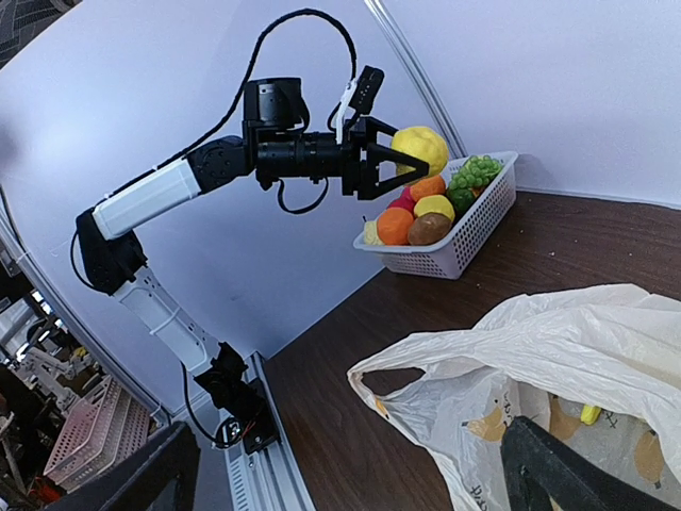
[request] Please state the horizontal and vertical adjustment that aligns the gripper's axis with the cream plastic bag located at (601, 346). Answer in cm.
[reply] right: 20.0 centimetres, down: 7.2 centimetres
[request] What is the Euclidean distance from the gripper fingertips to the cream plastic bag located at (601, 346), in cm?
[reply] 24.4 centimetres
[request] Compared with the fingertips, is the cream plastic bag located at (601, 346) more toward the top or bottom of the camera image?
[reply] top
